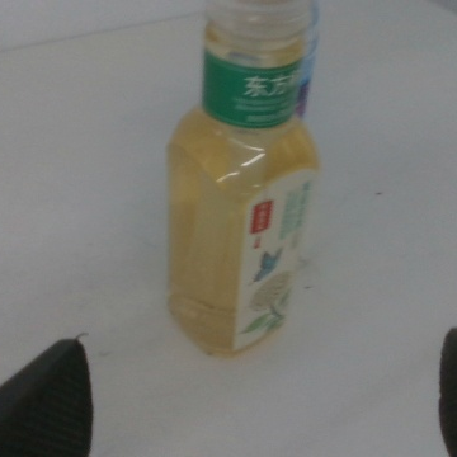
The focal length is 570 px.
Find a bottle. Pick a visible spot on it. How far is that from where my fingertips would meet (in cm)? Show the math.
Where the fingertips would meet: pixel (270, 369), depth ≈ 11.9 cm
Bottle: pixel (241, 152), depth ≈ 23.3 cm
Ahead = object depth − fingertip depth = 23.3 − 11.9 = 11.4 cm
Right of the fingertips ≈ -0.8 cm
Down from the fingertips ≈ -6.0 cm
Total distance = √(ahead² + right² + down²) = √(11.4² + (-0.8)² + (-6.0)²) = 12.9 cm
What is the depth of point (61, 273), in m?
0.36
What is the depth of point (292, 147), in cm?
23.9
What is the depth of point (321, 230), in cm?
40.8
